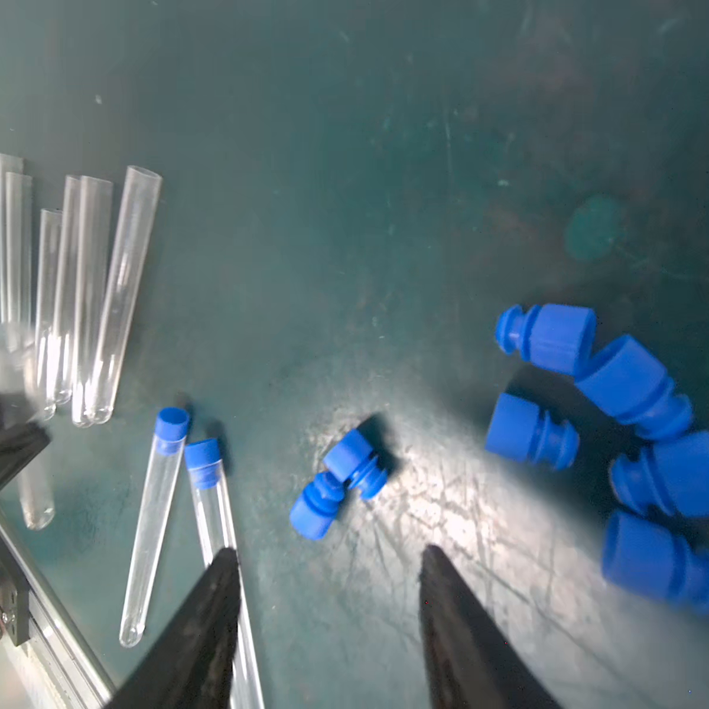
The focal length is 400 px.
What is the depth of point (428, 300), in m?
0.131
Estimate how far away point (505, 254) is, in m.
0.117
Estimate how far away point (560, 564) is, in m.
0.114
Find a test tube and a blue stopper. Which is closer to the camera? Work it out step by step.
Test tube: at (173, 419), depth: about 20.4 cm
Blue stopper: at (523, 436), depth: about 10.4 cm
Compare the depths: 10.4 < 20.4
Closer to the camera: blue stopper
